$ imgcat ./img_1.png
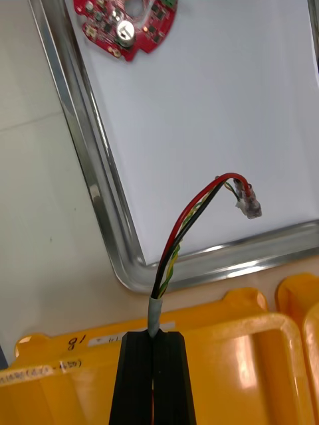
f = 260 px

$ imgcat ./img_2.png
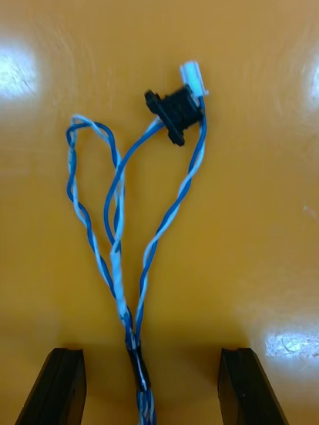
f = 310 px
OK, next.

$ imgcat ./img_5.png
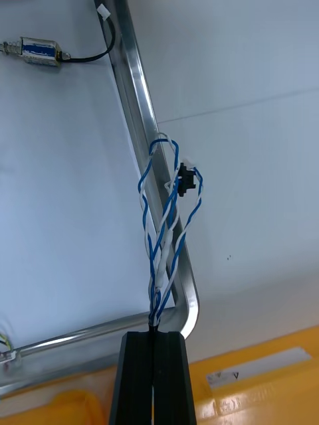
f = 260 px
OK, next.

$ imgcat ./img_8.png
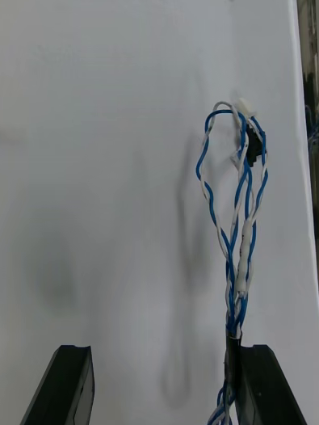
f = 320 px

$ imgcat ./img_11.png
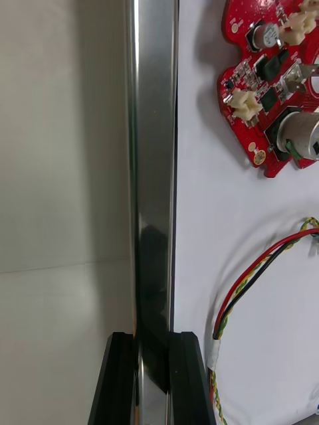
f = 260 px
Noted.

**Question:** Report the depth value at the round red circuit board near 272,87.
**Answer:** 11.0 centimetres

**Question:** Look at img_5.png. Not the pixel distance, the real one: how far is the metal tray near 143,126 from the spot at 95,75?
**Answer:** 6.9 centimetres

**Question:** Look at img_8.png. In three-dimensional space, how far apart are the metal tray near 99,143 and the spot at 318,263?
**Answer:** 10.4 centimetres

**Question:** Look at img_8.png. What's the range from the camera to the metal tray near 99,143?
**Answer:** 11.5 centimetres

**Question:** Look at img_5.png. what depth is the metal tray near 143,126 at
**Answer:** 21.0 centimetres

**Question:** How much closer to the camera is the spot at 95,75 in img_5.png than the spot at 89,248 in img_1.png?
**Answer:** 5.4 centimetres

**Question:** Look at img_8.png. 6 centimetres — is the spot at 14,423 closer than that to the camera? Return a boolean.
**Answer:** false

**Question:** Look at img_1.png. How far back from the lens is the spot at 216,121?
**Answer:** 25.5 centimetres

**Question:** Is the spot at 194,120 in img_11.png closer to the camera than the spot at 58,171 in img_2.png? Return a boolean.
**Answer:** false

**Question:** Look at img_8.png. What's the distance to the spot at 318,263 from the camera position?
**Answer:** 13.6 centimetres

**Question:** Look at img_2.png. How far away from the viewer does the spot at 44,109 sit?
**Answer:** 8.0 centimetres

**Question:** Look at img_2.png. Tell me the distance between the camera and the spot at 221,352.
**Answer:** 10.2 centimetres

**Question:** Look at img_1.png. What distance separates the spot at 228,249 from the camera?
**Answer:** 27.5 centimetres

